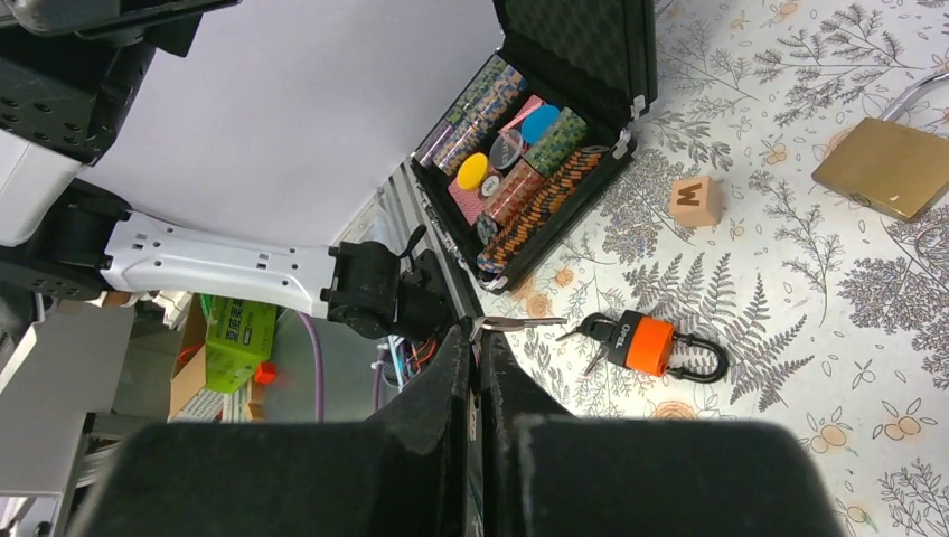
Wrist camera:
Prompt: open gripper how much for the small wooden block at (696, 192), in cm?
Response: Approx. 3.8 centimetres.

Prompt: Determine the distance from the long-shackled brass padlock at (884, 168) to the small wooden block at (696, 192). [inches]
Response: Approx. 4.5 inches.

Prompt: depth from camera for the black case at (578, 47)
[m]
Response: Approx. 0.491 metres.

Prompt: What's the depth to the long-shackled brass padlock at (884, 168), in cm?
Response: Approx. 30.7 centimetres.

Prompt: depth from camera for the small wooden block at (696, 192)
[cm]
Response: Approx. 37.8 centimetres.

